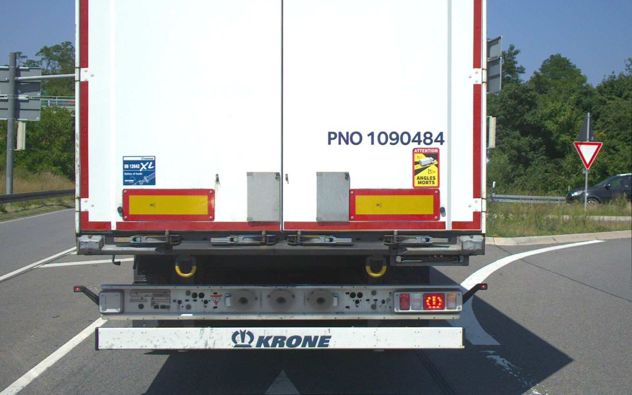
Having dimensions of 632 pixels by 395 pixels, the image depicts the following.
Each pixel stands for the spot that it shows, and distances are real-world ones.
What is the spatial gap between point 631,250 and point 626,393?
16.3 m

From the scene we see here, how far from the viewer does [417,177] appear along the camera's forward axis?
7402mm

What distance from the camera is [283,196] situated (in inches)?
283

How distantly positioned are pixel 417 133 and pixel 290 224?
3.35ft

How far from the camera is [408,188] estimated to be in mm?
7284

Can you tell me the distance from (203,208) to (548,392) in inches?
113

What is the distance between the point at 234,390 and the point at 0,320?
471cm

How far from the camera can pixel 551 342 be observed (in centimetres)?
1040

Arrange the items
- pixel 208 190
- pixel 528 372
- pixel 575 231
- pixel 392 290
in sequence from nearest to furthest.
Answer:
pixel 208 190
pixel 528 372
pixel 392 290
pixel 575 231

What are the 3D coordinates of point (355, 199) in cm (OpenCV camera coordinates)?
(26, 4, 707)

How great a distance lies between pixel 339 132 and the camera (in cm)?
715

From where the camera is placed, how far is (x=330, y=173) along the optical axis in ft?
24.1

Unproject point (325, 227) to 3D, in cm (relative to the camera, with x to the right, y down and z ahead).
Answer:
(7, 21, 696)

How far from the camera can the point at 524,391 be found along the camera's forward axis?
804cm

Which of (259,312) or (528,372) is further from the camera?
(528,372)

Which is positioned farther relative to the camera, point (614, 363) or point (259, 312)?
point (614, 363)

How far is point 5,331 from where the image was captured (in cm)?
1081

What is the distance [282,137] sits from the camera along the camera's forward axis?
7.23 meters

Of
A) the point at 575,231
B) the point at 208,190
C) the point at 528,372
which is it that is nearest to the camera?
the point at 208,190

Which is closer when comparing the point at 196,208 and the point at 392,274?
the point at 196,208

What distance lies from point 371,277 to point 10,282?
7.90 metres

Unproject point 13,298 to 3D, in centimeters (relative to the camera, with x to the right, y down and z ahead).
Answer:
(-362, 126, 1360)

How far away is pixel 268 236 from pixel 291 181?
58cm
